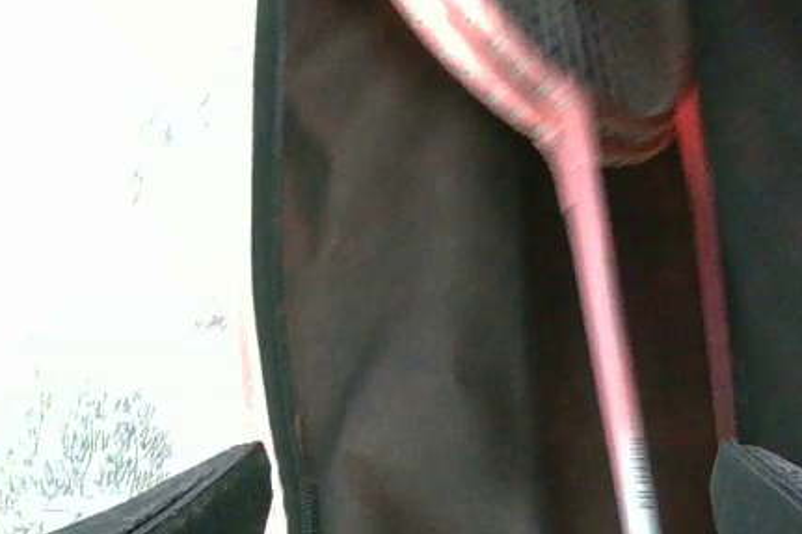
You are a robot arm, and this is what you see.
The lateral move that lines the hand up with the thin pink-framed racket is 3 millimeters right.
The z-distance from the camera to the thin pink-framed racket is 225 millimeters.
